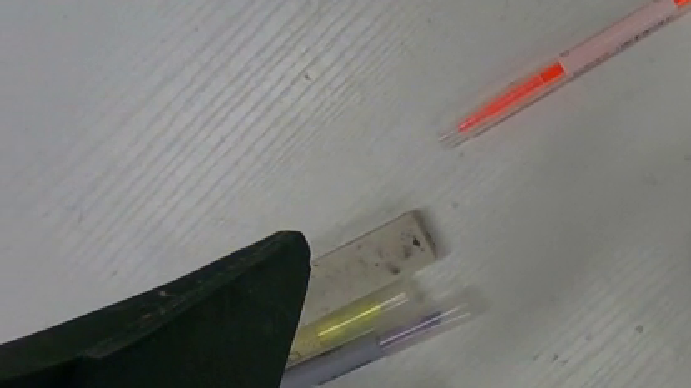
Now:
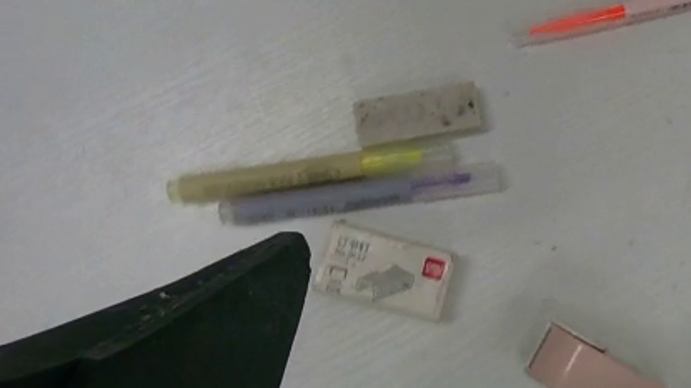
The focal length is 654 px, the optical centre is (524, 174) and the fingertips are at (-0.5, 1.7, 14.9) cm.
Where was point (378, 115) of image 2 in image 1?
[318, 284]
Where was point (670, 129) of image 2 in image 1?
[654, 188]
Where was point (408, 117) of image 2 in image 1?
[352, 277]
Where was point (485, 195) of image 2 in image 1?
[464, 323]
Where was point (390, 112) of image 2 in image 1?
[331, 277]
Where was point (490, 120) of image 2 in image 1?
[444, 242]
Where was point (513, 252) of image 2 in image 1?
[512, 374]
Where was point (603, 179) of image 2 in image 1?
[590, 268]
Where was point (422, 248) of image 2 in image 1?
out of view
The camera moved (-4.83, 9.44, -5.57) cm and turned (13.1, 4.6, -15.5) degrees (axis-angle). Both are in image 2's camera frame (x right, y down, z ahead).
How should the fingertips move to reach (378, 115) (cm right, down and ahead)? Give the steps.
Match in image 1: (318, 284)
Lens distortion: small
Corrected for the turn = (318, 284) rotated by (-13.1, -4.6, 15.5) degrees = (200, 377)
Disparity in y = 377 - 115 = 262 px
Pixels from centre = 377 - 174 = 203 px
Depth = (focal length * move down - pixels from centre * move ahead) / disparity = (654 * 9.44 - 203 * (-5.57)) / 262 = (6173.76 - (-1130.71)) / 262 = 7304.47 / 262 = 27.9 cm
Right of the camera = (x - centre x) * depth / focal length = (378 - 524) * 27.9 / 654 = -6.2 cm
Down from the camera = (y - centre y) * depth / focal length = (115 - 174) * 27.9 / 654 = -2.5 cm
From the fingertips = (right, down, depth) - fingertips = (-6.2, -2.5, 27.9) - (-0.5, 1.7, 14.9) = (-5.7, -4.2, 13.0) cm
Between the fingers? no
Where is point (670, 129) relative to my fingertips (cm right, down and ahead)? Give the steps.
Match in image 1: (654, 188)
Lens distortion: small
Corrected for the turn = (654, 188) rotated by (-13.1, -4.6, 15.5) degrees = (575, 367)
Disparity in y = 367 - 129 = 238 px
Pixels from centre = 367 - 174 = 193 px
Depth = (focal length * move down - pixels from centre * move ahead) / disparity = (654 * 9.44 - 193 * (-5.57)) / 238 = (6173.76 - (-1075.01)) / 238 = 7248.77 / 238 = 30.5 cm
Right of the camera = (x - centre x) * depth / focal length = (670 - 524) * 30.5 / 654 = 6.8 cm
Down from the camera = (y - centre y) * depth / focal length = (129 - 174) * 30.5 / 654 = -2.1 cm
From the fingertips = (right, down, depth) - fingertips = (6.8, -2.1, 30.5) - (-0.5, 1.7, 14.9) = (7.3, -3.8, 15.6) cm
Between the fingers? no
